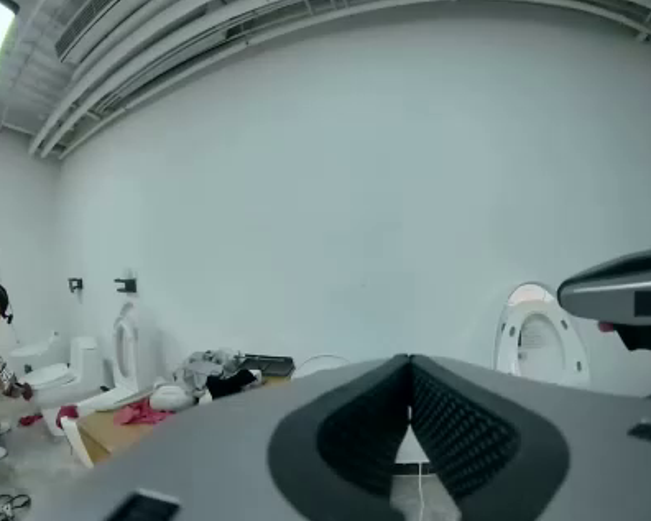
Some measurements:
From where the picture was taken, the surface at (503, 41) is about 78.2 centimeters away.
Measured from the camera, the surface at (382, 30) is 103.8 centimeters away.
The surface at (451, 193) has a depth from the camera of 93.6 centimeters.
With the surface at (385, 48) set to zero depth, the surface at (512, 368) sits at -33.2 centimeters.
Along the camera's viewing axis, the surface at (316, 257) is 118.3 centimeters out.
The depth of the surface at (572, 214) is 71.6 centimeters.
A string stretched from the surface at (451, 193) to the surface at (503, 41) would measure 96.0 centimeters.
